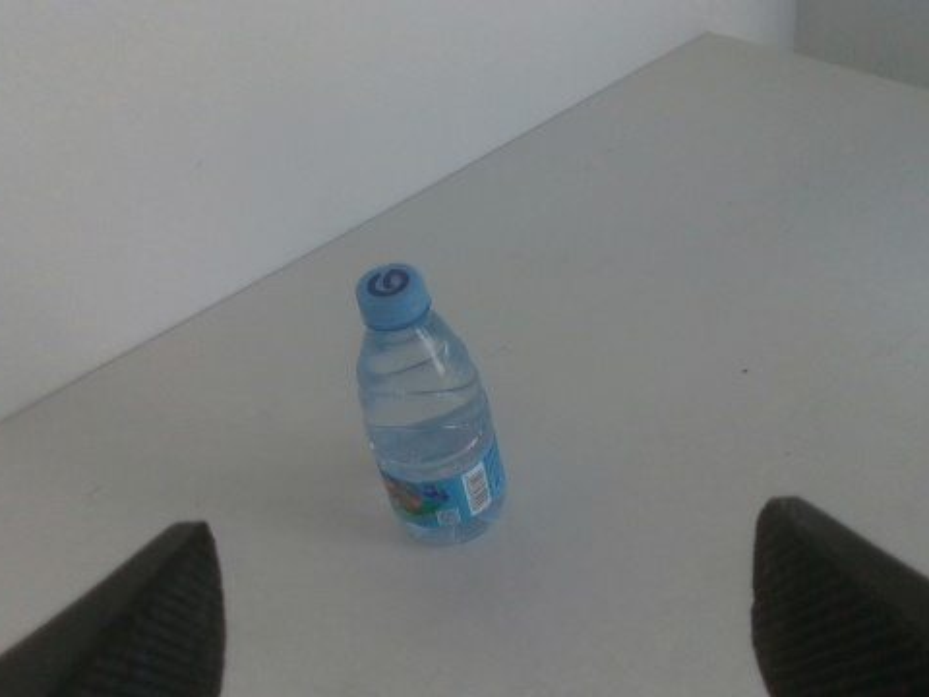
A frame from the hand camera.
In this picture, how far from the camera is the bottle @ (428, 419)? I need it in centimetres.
Somewhere near 41.3cm.
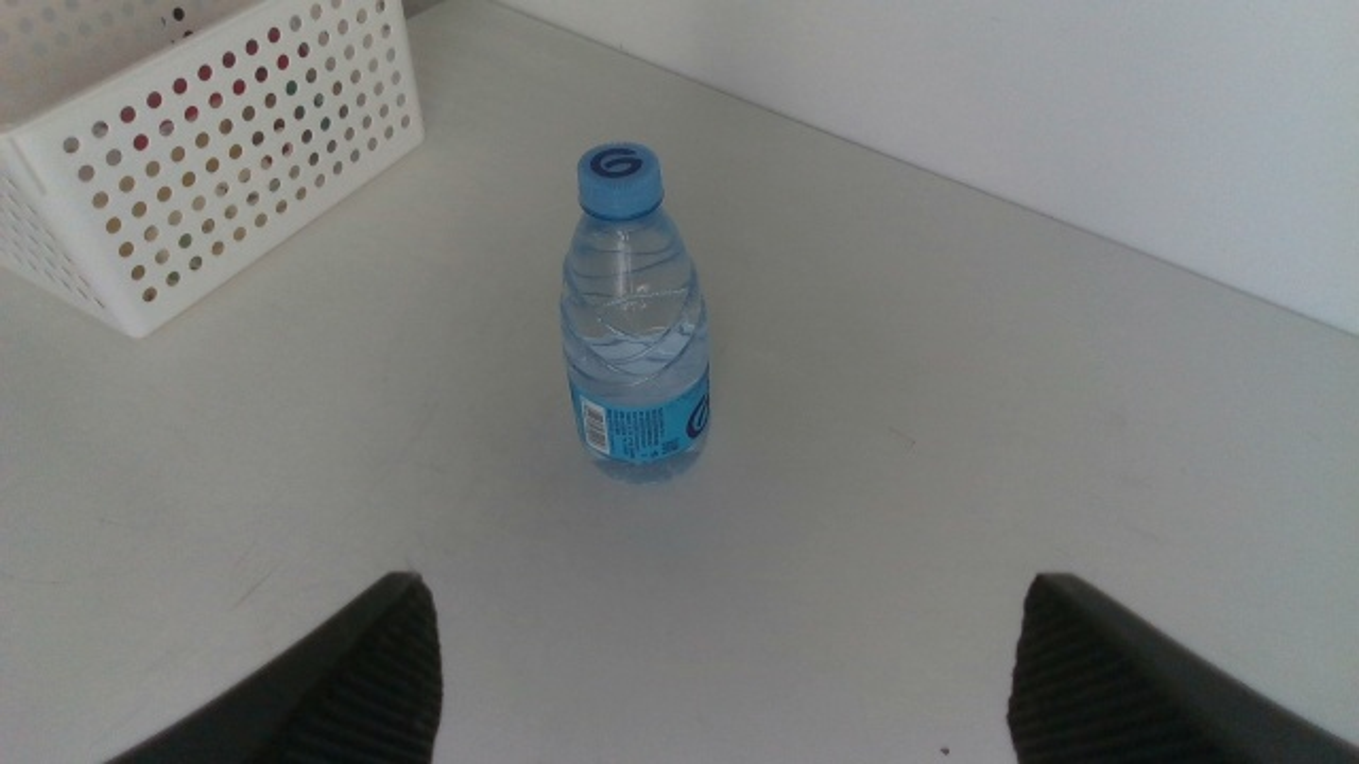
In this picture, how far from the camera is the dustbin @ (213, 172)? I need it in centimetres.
Somewhere near 52.2cm.
